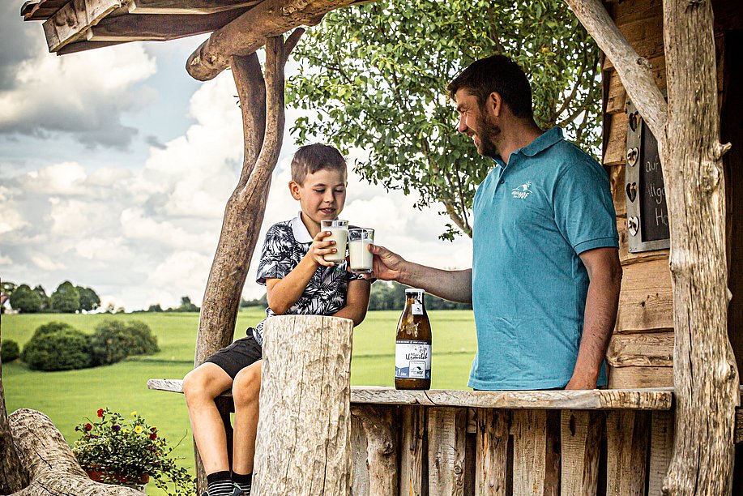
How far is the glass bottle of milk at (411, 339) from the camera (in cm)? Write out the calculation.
Opposite edges: (414, 288), (411, 390)
True size ≈ 33.8 cm
Size in pixels = √((414 - 411)² + (390 - 288)²) = 102 px
Focal length ≈ 840 px
Depth = focal length × true size / size in pixels = 840 × 33.8 / 102 = 278.4 cm
